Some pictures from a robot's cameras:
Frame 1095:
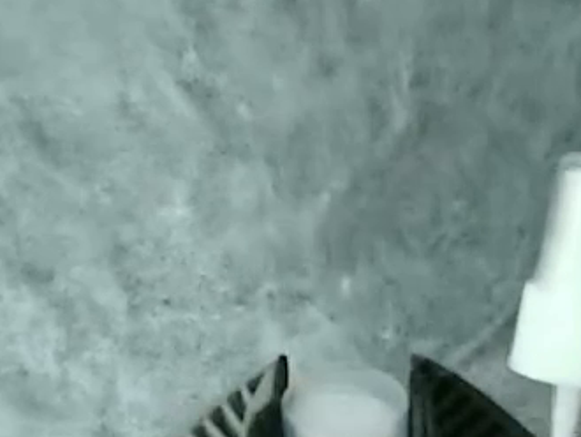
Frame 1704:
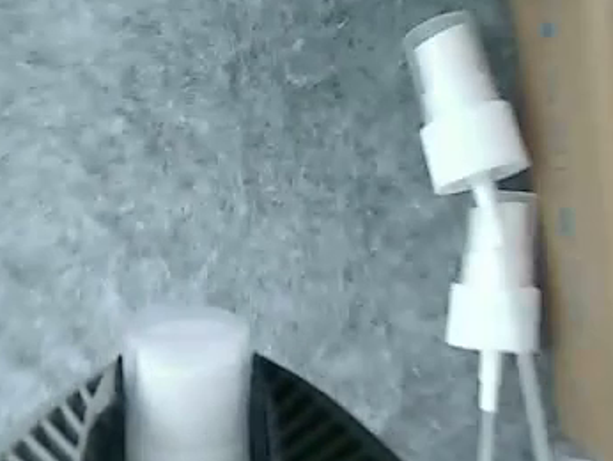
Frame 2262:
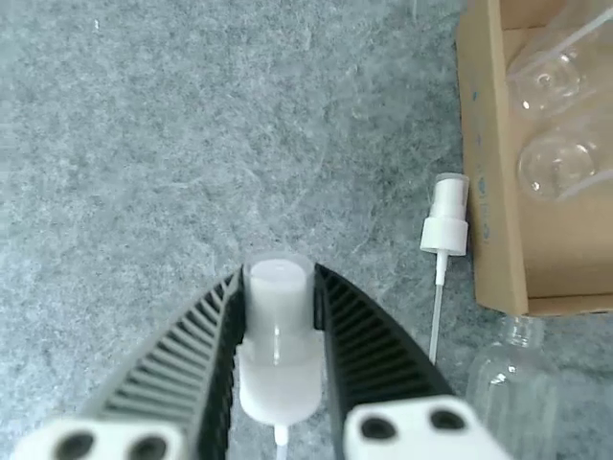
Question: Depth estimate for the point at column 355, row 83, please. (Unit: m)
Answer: about 0.242 m

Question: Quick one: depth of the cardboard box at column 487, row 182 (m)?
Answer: about 0.208 m

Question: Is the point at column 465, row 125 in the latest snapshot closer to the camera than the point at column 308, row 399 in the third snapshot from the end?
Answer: no

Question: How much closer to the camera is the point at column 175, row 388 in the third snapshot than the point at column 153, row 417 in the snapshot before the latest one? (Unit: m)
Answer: 0.033 m

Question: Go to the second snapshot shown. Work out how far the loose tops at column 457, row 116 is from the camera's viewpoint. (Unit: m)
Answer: about 0.205 m

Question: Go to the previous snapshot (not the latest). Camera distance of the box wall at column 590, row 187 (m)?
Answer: about 0.186 m

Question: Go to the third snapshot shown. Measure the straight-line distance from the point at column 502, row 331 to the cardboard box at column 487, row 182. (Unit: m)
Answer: about 0.080 m

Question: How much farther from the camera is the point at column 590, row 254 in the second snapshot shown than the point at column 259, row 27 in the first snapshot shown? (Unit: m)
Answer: 0.038 m

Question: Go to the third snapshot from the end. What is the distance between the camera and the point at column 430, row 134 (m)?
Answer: about 0.151 m

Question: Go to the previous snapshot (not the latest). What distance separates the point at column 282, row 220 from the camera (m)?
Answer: about 0.222 m

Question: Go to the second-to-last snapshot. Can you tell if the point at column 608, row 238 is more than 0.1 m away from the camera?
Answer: yes

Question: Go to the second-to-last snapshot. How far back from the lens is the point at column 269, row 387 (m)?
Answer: about 0.127 m

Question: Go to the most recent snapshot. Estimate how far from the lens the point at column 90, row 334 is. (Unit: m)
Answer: about 0.248 m

